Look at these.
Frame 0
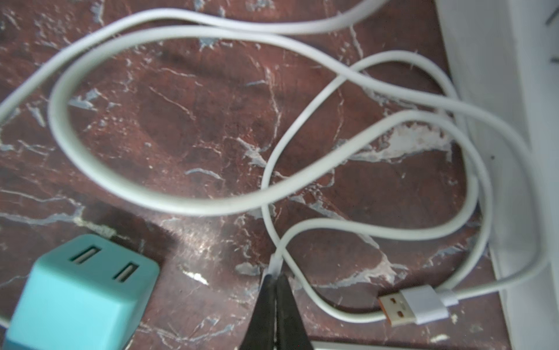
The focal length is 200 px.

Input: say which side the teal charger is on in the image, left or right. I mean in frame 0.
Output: left
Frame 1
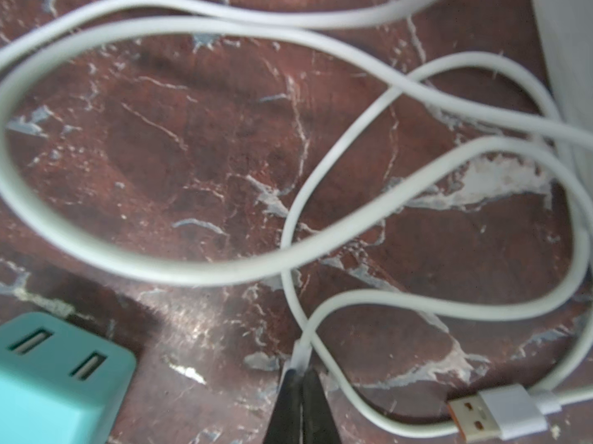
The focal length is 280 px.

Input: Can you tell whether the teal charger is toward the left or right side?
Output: left
